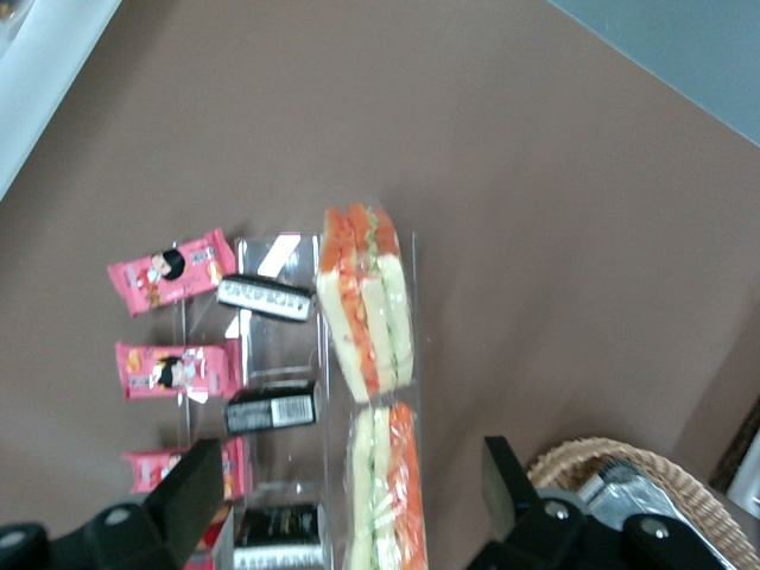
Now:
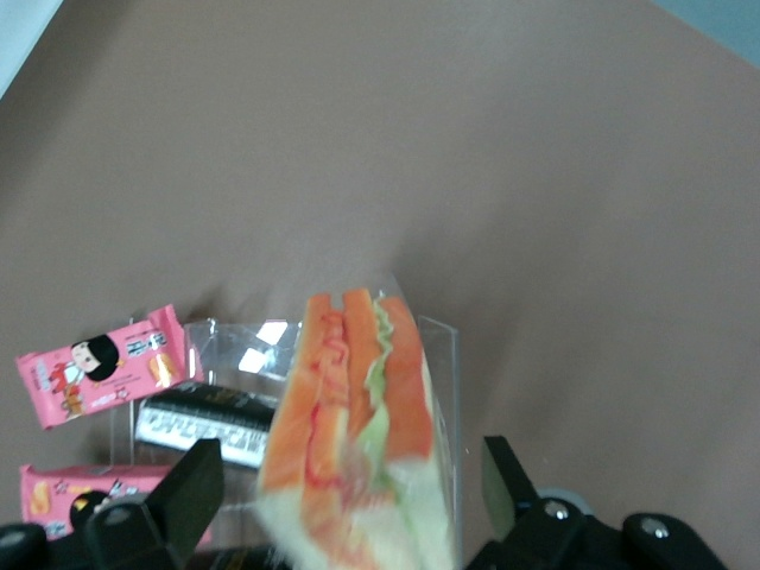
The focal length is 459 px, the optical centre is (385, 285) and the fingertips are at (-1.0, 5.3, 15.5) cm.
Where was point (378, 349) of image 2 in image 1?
[370, 227]
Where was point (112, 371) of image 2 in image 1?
[180, 273]
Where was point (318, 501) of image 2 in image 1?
[345, 280]
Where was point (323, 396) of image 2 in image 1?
[343, 244]
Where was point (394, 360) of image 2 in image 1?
[379, 230]
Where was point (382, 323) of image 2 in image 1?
[372, 218]
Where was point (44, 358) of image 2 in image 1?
[132, 264]
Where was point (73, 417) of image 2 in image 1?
[153, 306]
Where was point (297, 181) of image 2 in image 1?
[304, 142]
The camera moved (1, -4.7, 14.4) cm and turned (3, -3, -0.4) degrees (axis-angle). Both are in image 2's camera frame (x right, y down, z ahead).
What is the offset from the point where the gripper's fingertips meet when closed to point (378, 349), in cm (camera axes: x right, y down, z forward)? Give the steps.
Match in image 1: (370, 227)
Lens distortion: small
Corrected for the turn = (370, 227) rotated by (-3, 3, 0.4) degrees = (394, 251)
Disparity in y = 251 - 349 = -98 px
Pixels from centre = 251 - 285 = -34 px
Depth = (focal length · move down - pixels from centre · move ahead) / disparity = (459 · (-4.7) - (-34) · 14.4) / (-98) = (-2157.3 - (-489.6)) / (-98) = -1667.7 / (-98) = 17.0 cm
Right of the camera = (x - centre x) · depth / focal length = (378 - 385) · 17.0 / 459 = -0.3 cm
Down from the camera = (y - centre y) · depth / focal length = (349 - 285) · 17.0 / 459 = 2.4 cm
From the fingertips = (right, down, depth) - fingertips = (-0.3, 2.4, 17.0) - (-1.0, 5.3, 15.5) = (0.7, -2.9, 1.5) cm
Between the fingers? no
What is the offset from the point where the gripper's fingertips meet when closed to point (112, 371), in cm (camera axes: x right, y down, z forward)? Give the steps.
Match in image 1: (180, 273)
Lens distortion: small
Corrected for the turn = (180, 273) rotated by (-3, 3, 0.4) degrees = (208, 296)
Disparity in x = 208 - 112 = 96 px
Pixels from centre = 208 - 385 = -177 px
Depth = (focal length · move right - pixels from centre · move ahead) / disparity = (459 · 1 - (-177) · 14.4) / 96 = (459 - (-2548.8)) / 96 = 3007.8 / 96 = 31.3 cm
Right of the camera ≈ -18.8 cm
Down from the camera ≈ 5.9 cm
From the fingertips = (right, down, depth) - fingertips = (-18.8, 5.9, 31.3) - (-1.0, 5.3, 15.5) = (-17.8, 0.6, 15.8) cm
Between the fingers? no
